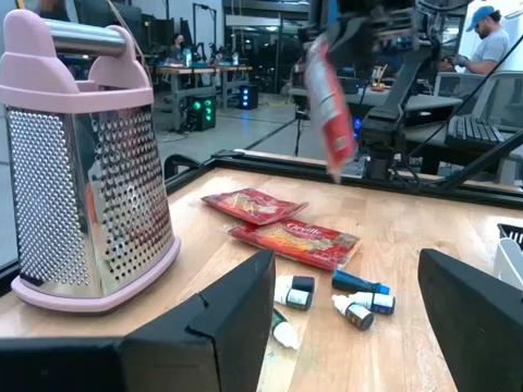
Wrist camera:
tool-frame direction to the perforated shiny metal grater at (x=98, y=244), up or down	down
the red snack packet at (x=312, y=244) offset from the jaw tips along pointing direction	12.8 inches
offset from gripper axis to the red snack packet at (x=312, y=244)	0.5 inches left; 6.3 inches down
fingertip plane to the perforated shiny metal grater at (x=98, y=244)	7.1 inches
